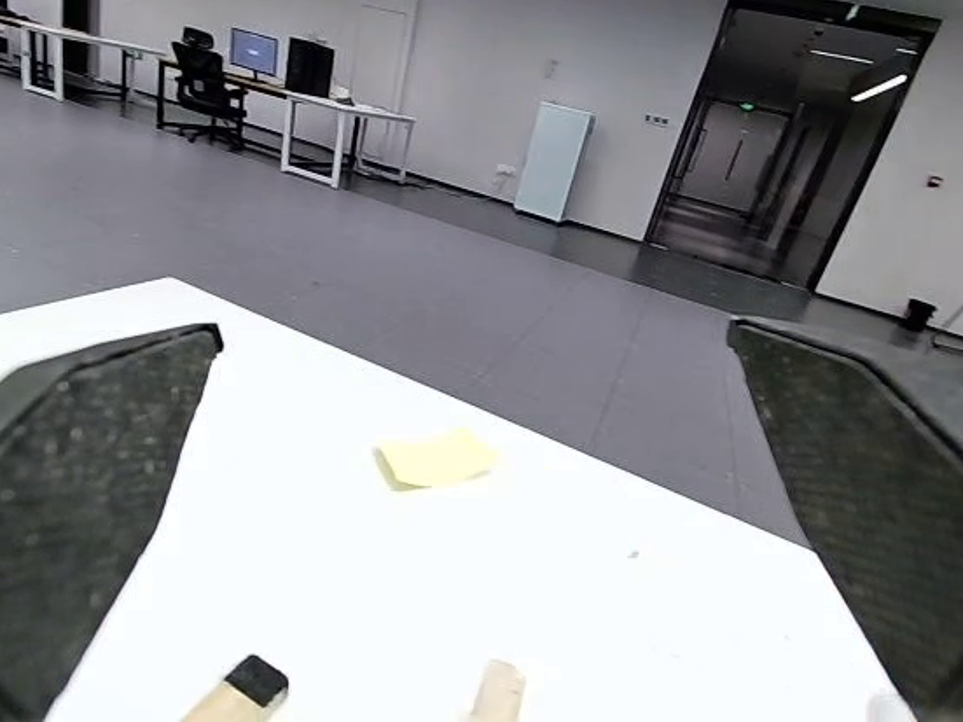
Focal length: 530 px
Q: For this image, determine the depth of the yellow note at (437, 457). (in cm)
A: approx. 42cm
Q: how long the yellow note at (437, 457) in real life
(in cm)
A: approx. 10cm
